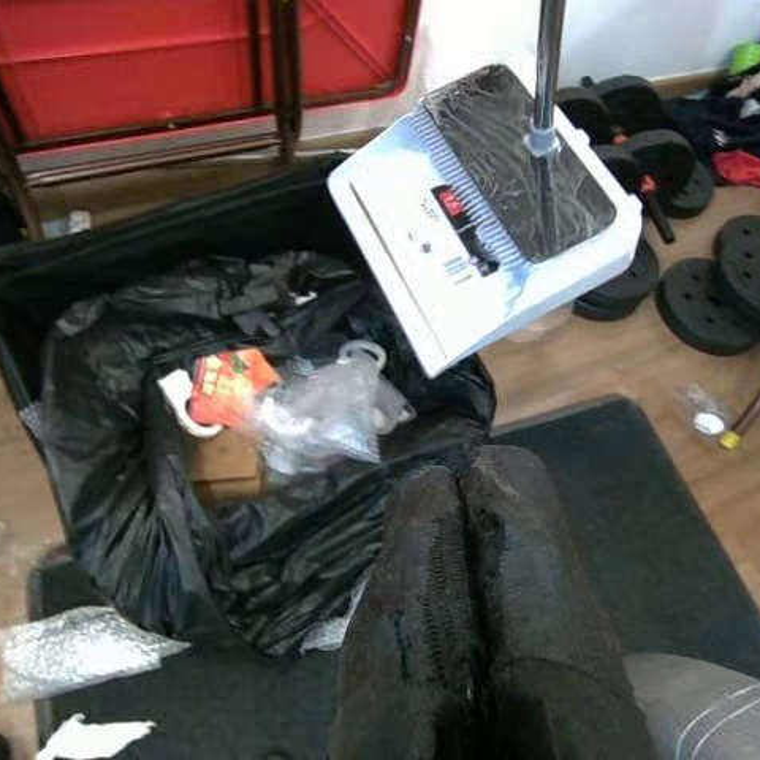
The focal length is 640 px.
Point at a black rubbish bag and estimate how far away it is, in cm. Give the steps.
Location: (97, 312)
Opposite edges: (178, 204), (339, 613)
Apparent size = sqrt((339 - 178)**2 + (613 - 204)**2) = 440 px
Real size ~ 52.9 cm
Distance = focal length * real size / apparent size = 640 * 52.9 / 440 = 76.9 cm
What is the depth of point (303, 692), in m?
0.78
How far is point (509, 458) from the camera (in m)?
0.09
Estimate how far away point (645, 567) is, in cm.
95.7
